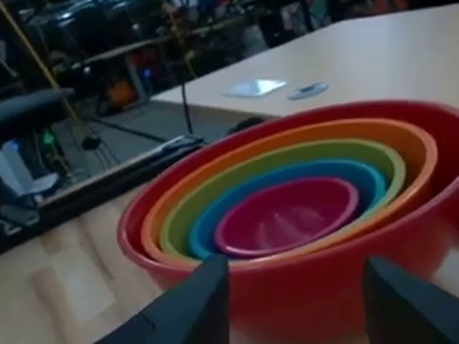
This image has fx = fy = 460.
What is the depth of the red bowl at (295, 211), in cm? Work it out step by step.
Actual span ≈ 11.1 cm
Edges: (214, 238), (357, 193)
Span in pixels = √((357 − 214)² + (238 − 193)²) = 150 px
Distance from the camera = focal length × actual span ÷ span in pixels = 460 × 11.1 ÷ 150 = 34.0 cm
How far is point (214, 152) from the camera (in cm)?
42.5
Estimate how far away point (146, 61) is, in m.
5.221
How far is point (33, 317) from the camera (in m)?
0.471
